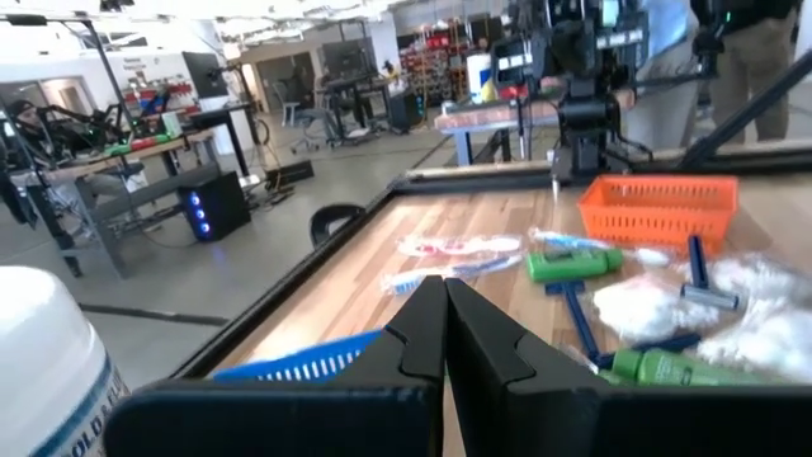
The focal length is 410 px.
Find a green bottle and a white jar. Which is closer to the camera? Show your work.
Green bottle: pixel (565, 265), depth ≈ 45.0 cm
White jar: pixel (64, 387), depth ≈ 10.8 cm
Compare the depths: 10.8 < 45.0
Closer: white jar
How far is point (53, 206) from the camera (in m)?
3.264
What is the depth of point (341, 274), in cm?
56.7
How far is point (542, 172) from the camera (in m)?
0.789
